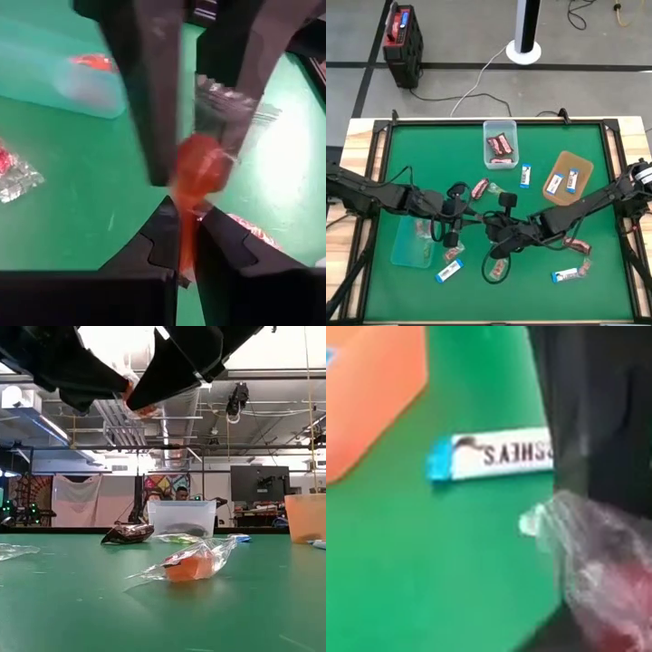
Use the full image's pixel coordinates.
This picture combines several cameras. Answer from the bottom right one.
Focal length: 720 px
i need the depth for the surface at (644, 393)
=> That's 11.0 cm.
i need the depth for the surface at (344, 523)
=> That's 36.3 cm.
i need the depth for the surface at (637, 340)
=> That's 10.9 cm.
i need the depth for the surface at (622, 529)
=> That's 10.8 cm.
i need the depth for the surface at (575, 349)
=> That's 11.1 cm.
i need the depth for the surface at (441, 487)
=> That's 36.9 cm.
